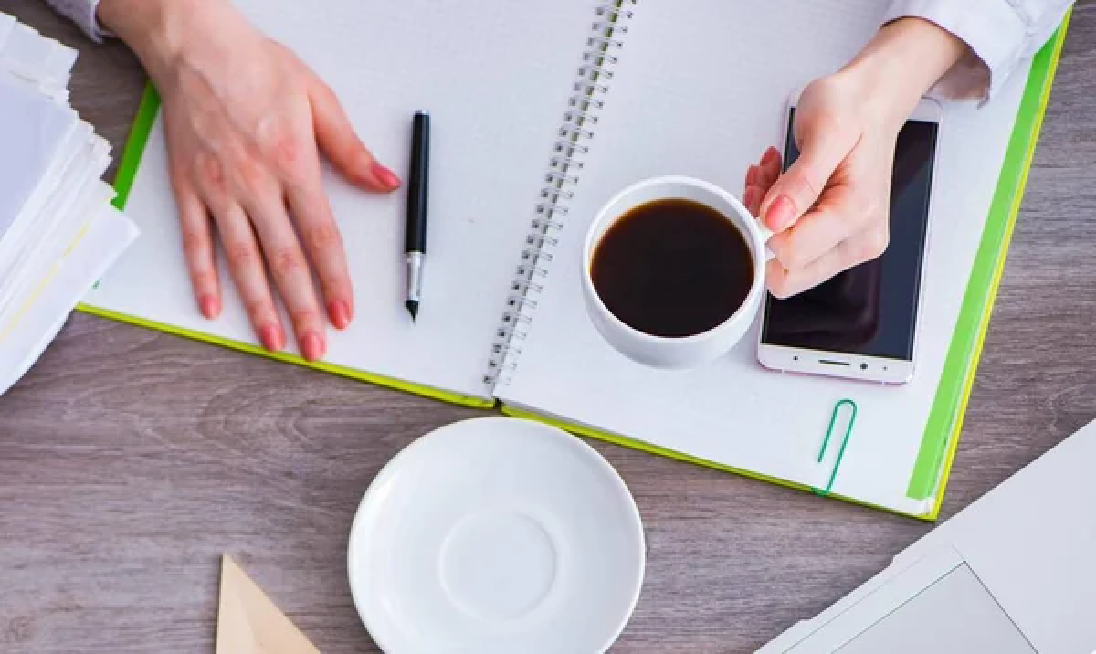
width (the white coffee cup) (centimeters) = 8
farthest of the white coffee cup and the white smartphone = white smartphone
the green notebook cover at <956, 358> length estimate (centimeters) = 45
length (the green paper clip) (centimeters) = 5
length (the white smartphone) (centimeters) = 14
